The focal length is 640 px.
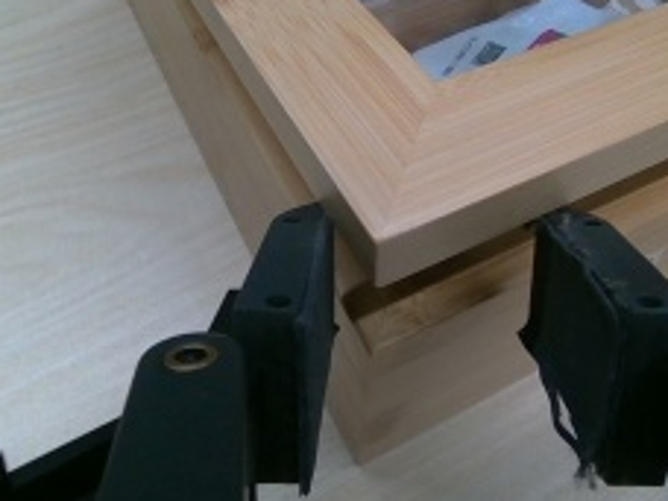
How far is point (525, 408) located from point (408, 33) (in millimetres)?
107

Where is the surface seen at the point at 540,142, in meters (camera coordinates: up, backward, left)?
(0.015, -0.086, -0.029)

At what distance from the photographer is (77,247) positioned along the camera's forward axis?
20.5 cm

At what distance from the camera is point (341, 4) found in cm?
10.1

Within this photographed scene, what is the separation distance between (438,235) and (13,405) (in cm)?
14.3

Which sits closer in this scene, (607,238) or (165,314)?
(607,238)

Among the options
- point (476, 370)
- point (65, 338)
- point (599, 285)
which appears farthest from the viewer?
point (65, 338)

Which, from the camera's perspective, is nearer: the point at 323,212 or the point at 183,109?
the point at 323,212

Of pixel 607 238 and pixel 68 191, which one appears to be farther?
pixel 68 191

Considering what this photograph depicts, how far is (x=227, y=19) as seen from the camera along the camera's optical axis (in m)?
0.102

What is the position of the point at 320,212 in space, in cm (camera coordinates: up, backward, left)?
(0.6, -9.3, 0.2)

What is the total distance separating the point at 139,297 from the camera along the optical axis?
0.195 metres

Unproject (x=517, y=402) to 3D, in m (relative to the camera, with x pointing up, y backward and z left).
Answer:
(-0.043, -0.176, -0.051)

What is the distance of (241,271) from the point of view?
0.200 meters

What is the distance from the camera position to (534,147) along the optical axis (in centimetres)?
8.6

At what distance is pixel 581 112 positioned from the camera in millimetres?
88

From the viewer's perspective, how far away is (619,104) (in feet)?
0.292

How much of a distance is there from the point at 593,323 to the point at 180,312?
141 millimetres

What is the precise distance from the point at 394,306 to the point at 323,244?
0.055ft

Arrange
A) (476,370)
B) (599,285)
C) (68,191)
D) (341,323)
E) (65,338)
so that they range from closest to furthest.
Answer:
(599,285)
(341,323)
(476,370)
(65,338)
(68,191)

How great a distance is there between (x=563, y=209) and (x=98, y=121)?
0.189m

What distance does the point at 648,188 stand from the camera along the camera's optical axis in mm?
112

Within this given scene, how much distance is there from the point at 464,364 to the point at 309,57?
6.9 cm
